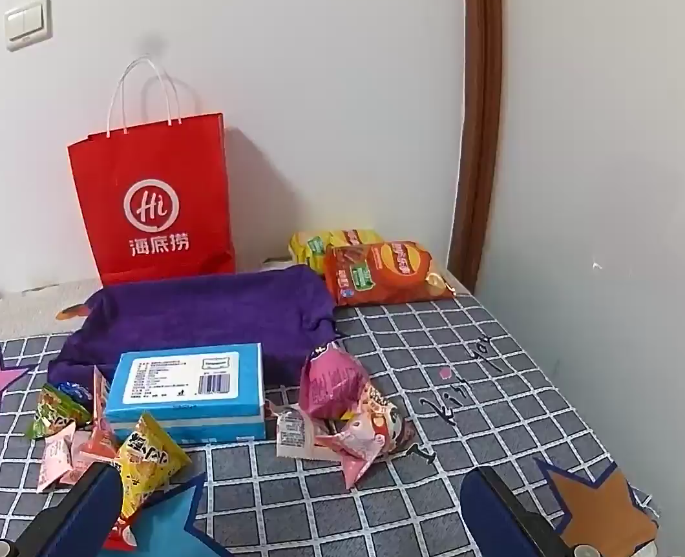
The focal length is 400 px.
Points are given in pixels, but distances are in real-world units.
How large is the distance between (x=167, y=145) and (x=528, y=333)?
67.7 cm

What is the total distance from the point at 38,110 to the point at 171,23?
26.7cm

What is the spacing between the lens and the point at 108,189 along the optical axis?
49.6 cm

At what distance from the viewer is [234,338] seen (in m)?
0.501

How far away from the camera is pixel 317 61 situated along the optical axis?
614mm

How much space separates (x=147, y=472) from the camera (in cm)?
26.8

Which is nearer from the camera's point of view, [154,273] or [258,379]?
[258,379]

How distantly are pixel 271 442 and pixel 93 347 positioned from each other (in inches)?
10.97

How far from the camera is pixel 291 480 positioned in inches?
12.65

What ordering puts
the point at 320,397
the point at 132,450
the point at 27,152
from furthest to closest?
the point at 27,152 → the point at 320,397 → the point at 132,450

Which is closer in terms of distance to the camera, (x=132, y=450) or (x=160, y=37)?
(x=132, y=450)

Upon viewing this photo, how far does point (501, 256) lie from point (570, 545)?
57.4 cm

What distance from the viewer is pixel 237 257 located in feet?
2.376

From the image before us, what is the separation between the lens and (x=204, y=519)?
0.270 metres

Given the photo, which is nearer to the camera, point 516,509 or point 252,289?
point 516,509

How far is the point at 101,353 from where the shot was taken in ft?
1.443

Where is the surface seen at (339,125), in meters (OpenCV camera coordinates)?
(0.001, -0.275, 0.678)

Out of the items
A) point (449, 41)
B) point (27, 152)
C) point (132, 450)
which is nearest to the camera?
point (132, 450)

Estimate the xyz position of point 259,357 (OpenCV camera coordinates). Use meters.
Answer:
(-0.083, 0.078, 0.385)

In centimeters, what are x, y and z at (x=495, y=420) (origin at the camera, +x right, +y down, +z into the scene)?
(17.1, 14.7, 39.3)

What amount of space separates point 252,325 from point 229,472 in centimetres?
23.4

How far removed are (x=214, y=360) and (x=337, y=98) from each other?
504mm

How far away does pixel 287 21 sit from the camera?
0.566 metres
